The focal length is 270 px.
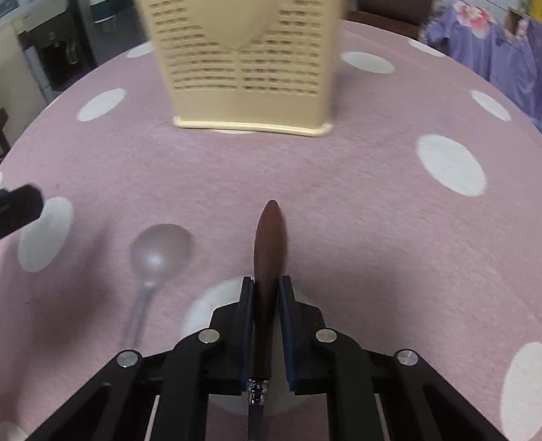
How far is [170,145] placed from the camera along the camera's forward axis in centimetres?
20.0

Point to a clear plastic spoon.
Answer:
[155, 260]

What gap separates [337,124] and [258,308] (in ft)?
0.529

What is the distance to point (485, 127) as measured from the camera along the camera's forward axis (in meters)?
0.217

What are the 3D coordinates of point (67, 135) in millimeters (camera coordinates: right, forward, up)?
(-236, 231, 99)

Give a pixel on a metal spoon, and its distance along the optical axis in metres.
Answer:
(269, 249), 0.136 metres

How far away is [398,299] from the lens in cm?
12.6

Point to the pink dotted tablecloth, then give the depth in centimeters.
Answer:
[374,206], 16.0 centimeters

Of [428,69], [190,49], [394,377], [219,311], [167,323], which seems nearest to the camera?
[394,377]

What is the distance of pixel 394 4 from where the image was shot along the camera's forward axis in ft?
1.462

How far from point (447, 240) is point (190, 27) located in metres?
0.216

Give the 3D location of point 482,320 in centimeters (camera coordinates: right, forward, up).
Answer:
(12.6, 11.3, -6.0)

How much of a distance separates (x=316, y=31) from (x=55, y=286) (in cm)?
23.4

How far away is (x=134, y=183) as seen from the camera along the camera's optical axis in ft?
0.585

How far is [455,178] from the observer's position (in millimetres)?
173

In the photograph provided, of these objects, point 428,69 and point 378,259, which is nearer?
point 378,259

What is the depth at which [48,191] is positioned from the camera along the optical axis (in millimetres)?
182

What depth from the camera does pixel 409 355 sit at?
0.218 feet

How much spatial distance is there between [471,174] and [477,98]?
0.629 feet

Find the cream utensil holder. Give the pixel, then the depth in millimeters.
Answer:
(244, 37), 138 millimeters

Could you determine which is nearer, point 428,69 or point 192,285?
point 192,285
